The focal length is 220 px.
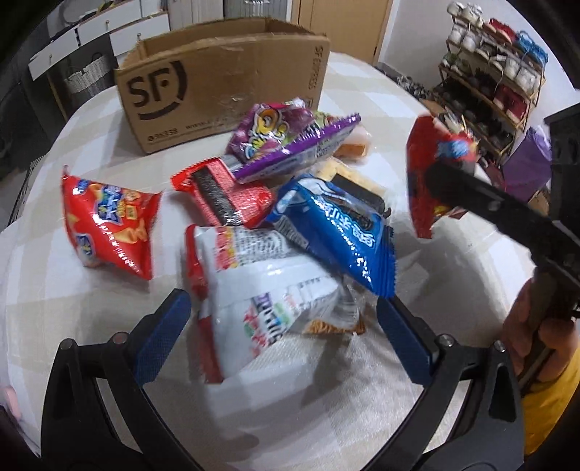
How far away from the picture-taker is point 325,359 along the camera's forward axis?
161 mm

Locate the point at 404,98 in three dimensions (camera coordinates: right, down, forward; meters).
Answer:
(0.297, -0.321, 0.425)

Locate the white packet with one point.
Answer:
(261, 300)

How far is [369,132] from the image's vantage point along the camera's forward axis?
327 millimetres

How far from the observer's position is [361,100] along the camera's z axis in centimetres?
38.8

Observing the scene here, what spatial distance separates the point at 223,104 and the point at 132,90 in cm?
11.5

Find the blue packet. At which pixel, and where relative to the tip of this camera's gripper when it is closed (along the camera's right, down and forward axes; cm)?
(337,232), offset (3.2, -3.2, 0.2)

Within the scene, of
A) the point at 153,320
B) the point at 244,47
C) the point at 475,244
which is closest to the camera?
the point at 153,320

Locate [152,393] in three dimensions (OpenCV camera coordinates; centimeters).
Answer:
(-11.5, 14.4, 12.7)

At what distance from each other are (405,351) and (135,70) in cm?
30.0

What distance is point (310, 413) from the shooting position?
134 millimetres

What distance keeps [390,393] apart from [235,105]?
356 mm

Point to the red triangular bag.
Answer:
[108, 224]

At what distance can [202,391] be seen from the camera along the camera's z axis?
13.8cm

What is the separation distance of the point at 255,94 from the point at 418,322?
281 mm

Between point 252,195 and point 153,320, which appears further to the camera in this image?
point 252,195

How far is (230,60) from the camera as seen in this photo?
0.185 m

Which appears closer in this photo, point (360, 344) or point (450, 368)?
point (450, 368)

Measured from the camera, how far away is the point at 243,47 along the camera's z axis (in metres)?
0.174

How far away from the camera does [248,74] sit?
0.694 ft
